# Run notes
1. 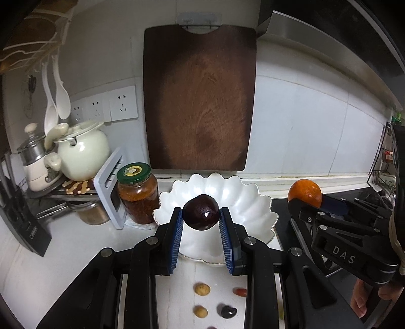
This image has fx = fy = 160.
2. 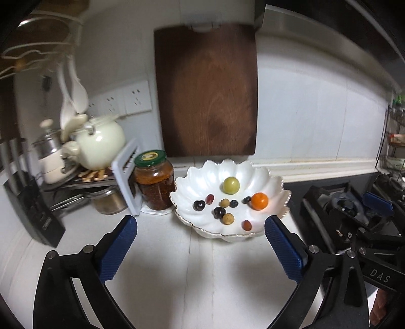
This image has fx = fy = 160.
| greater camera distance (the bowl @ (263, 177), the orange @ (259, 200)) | The bowl |
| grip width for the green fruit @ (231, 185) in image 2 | 4.9 cm |
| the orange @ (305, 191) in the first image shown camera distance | 14.2 cm |
